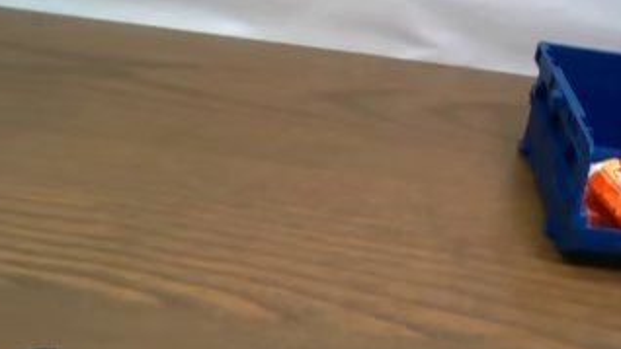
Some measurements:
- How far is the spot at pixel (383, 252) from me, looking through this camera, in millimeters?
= 373
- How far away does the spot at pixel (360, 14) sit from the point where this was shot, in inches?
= 23.1
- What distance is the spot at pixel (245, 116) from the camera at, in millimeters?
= 496
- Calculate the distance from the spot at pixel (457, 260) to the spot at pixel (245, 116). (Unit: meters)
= 0.209
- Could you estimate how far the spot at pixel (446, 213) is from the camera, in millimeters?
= 409
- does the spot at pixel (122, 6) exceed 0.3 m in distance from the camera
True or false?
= true
